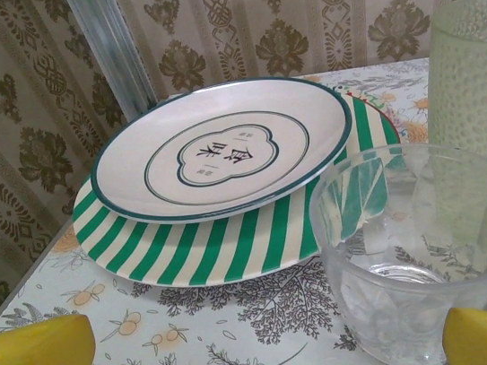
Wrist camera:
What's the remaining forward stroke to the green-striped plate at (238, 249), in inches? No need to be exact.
4
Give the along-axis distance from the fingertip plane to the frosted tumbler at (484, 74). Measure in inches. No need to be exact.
3
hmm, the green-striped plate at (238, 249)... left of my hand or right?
left
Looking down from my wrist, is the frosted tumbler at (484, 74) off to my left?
no
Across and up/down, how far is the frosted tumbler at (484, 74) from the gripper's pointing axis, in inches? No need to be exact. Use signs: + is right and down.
[3, -2]
